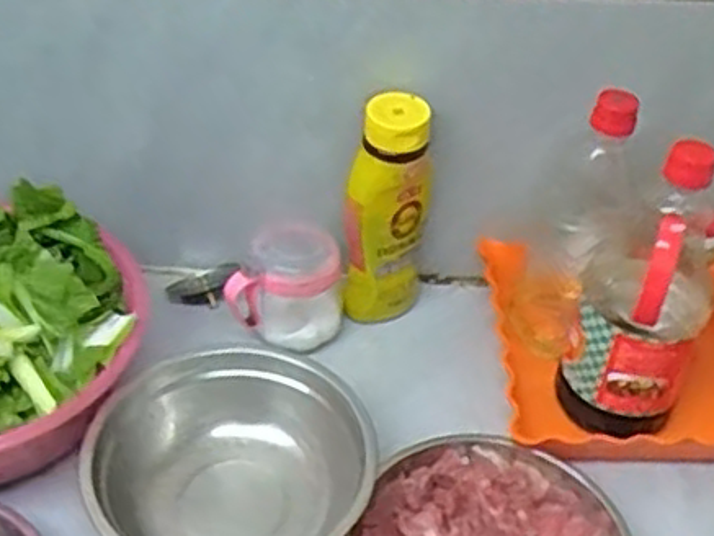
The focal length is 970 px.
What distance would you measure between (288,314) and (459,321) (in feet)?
0.560

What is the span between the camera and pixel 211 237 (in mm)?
1034

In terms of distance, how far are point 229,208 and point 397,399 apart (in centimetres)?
28.3

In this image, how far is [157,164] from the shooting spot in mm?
976

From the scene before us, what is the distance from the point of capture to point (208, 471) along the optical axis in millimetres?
802

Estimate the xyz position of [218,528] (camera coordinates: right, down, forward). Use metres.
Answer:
(-0.111, 0.209, 0.779)

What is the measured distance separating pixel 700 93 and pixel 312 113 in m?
0.347

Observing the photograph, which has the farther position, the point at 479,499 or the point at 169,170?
the point at 169,170

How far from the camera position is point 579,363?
2.657 ft

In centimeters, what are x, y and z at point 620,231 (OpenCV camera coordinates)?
(21.9, -3.1, 80.6)

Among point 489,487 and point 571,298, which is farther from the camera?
point 571,298

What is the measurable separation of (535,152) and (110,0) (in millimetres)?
393

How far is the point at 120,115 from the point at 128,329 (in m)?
0.248

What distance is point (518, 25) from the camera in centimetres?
80.9

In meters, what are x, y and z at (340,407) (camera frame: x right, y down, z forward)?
(-0.013, 0.109, 0.761)

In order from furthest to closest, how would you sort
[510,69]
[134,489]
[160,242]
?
[160,242] > [510,69] > [134,489]

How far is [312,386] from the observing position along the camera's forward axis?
0.778 m

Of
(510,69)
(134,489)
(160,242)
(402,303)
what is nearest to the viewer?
(134,489)

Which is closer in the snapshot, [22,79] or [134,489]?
[134,489]

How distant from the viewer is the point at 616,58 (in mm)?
816

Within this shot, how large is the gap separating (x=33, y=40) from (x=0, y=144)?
14.9cm

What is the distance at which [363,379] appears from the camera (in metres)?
0.883

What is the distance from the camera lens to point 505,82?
853 millimetres
